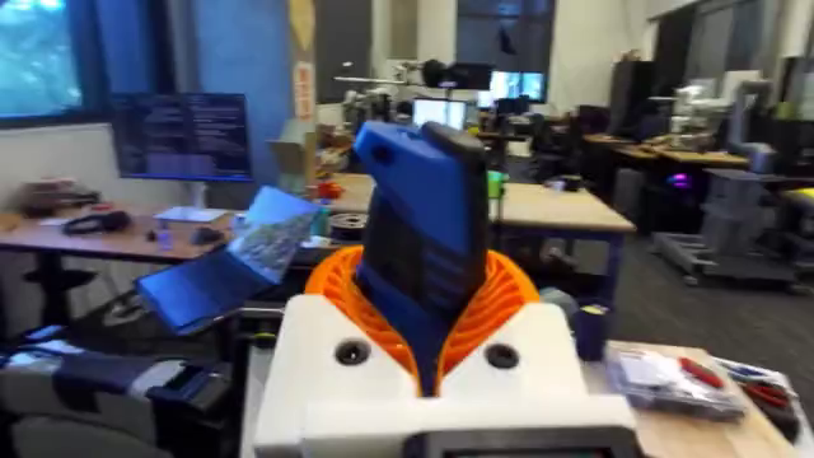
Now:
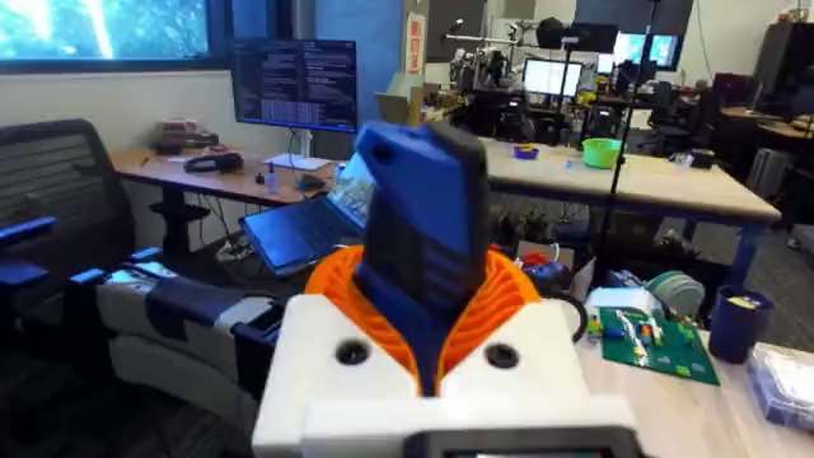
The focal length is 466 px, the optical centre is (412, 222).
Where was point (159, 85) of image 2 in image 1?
[25, 143]
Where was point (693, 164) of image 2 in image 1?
[564, 189]
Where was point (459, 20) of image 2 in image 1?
[347, 63]
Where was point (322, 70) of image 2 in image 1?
[211, 122]
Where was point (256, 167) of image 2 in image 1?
[146, 223]
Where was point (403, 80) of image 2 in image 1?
[296, 126]
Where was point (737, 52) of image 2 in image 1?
[592, 87]
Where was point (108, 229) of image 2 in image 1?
out of view
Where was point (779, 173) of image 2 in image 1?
[636, 190]
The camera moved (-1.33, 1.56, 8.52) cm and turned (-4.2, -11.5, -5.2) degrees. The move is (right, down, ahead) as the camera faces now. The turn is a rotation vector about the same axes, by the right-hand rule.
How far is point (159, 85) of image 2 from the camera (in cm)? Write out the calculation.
In image 1: (25, 143)
Lens distortion: small
With the camera's turn undone = (25, 143) rotated by (4.2, 11.5, 5.2) degrees = (166, 93)
Shift in y = 93 - 85 = 8 px, too small to triangulate
Estimated depth ~ 231.6 cm
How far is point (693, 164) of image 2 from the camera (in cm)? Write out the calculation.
In image 1: (564, 189)
Lens distortion: small
With the camera's turn undone = (564, 189) rotated by (4.2, 11.5, 5.2) degrees = (682, 170)
Shift in x = 682 - 693 = -11 px
Pixels from centre = 682 - 412 = 270 px
Depth = (focal length * move right - pixels from centre * move ahead) / shift = (466 * (-1.33) - 270 * 8.52) / (-11) = (-619.78 - 2300.4) / (-11) = -2920.18 / (-11) = 265.5 cm
